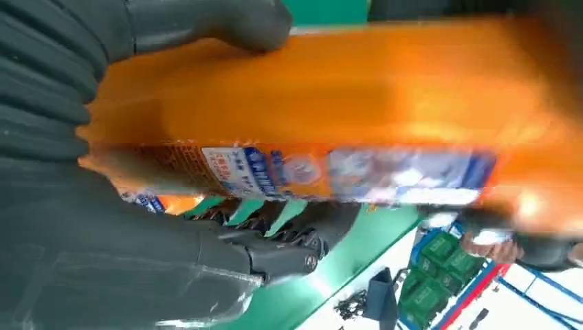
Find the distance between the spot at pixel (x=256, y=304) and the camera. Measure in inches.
22.0 in
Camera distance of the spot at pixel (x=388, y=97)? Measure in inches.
4.3 in
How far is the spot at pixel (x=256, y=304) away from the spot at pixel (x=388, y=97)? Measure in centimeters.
54.1 cm
